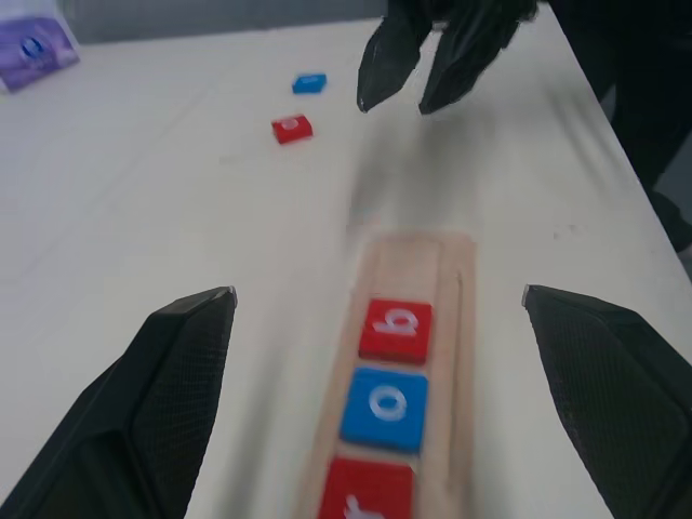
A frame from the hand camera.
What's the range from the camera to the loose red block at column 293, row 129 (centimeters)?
The camera is separated from the loose red block at column 293, row 129 by 34.8 cm.
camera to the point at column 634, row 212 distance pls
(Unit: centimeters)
The point at column 634, row 212 lies at roughly 25.1 cm from the camera.
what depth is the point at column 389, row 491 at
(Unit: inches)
The point at column 389, row 491 is at a depth of 5.8 in.
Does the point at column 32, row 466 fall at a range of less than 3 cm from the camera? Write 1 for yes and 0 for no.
0
